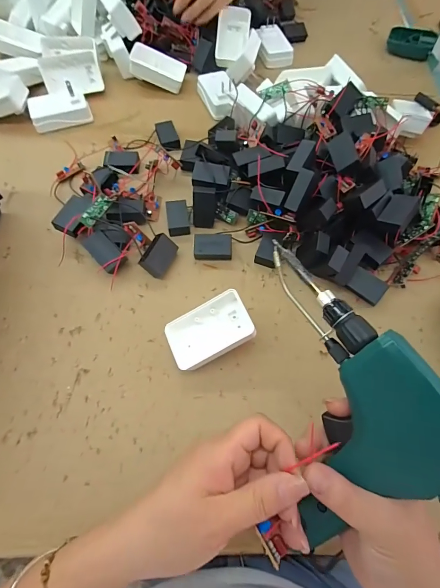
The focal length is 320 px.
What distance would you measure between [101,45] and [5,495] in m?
0.708

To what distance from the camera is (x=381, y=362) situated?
0.192 meters

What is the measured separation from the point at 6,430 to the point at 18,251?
221mm

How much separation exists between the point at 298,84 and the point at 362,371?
483 mm

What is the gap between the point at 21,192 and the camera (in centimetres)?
47.7

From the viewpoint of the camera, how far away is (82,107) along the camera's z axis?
1.733ft

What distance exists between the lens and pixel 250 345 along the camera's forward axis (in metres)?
0.365

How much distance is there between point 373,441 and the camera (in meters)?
0.201

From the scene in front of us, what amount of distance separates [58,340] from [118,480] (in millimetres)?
164

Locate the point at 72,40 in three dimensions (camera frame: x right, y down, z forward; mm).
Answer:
(-256, -442, 577)

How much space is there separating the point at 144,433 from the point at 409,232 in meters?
0.380

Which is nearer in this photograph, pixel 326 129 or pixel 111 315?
pixel 111 315

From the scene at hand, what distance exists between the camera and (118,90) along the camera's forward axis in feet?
1.916

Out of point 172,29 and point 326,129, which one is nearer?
point 326,129

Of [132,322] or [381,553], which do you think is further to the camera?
[132,322]

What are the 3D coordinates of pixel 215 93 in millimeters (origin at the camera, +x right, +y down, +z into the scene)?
(-7, -332, 535)

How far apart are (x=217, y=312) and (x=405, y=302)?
23.6 centimetres

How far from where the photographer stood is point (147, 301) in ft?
1.291

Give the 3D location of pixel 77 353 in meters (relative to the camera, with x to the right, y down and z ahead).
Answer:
(-0.158, 0.067, 0.365)

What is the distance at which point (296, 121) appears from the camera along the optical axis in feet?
1.594

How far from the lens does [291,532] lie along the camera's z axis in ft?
0.625

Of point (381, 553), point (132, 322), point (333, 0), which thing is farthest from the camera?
point (333, 0)

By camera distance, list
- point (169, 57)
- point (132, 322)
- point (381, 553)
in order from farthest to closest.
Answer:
1. point (169, 57)
2. point (132, 322)
3. point (381, 553)
